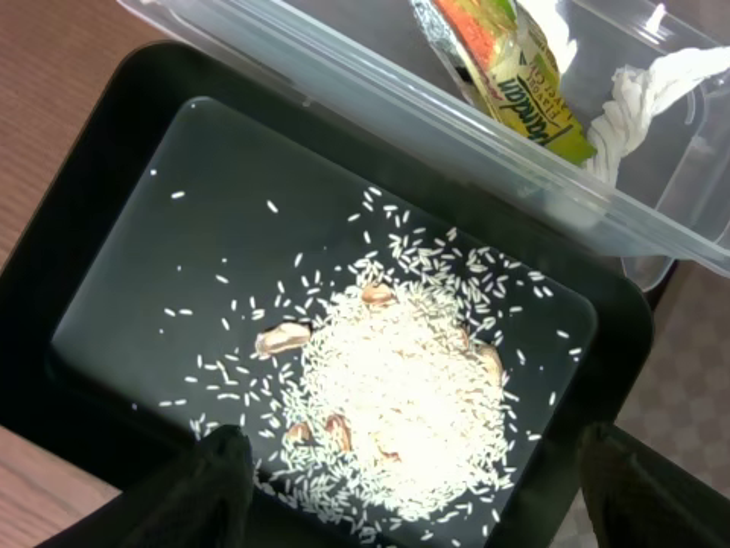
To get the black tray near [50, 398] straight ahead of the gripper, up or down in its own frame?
down
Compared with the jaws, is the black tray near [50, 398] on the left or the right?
left
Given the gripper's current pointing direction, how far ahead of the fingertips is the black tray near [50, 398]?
0.123 m
